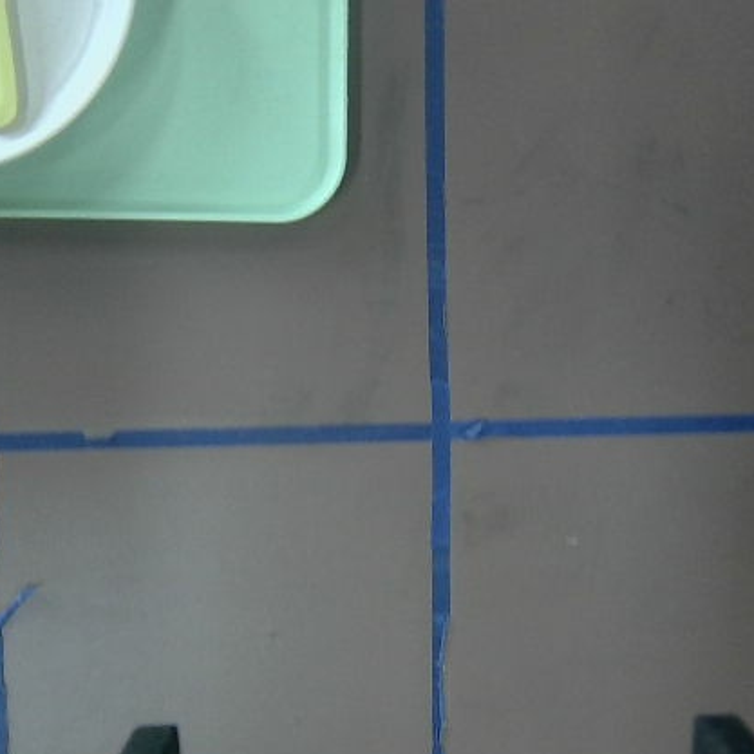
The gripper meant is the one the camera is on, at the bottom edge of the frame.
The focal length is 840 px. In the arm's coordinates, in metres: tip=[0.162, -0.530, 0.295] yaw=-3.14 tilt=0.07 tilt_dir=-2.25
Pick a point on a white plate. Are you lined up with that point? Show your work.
White plate: at (69, 40)
Where the gripper would land: (373, 515)
Offset right in the image ≈ -0.147 m
Offset up in the image ≈ 0.244 m
Image right, in the arm's axes = (cos(yaw), sin(yaw)) = (cos(-3.14), sin(-3.14)) = (-1.000, -0.002)
Image up, in the arm's axes = (-sin(yaw), cos(yaw)) = (0.002, -1.000)
Move = offset right · image right + offset up · image up = -0.147 · (-1.000, -0.002) + 0.244 · (0.002, -1.000) = (0.147, -0.244) m
Goal = tip + move = (0.162, -0.530) + (0.147, -0.244) = (0.309, -0.774) m
Length of the move = √(0.147² + (-0.244)²) = 0.285 m
Lined up (within 0.02 m)? 0.285 ≥ 0.02, so no
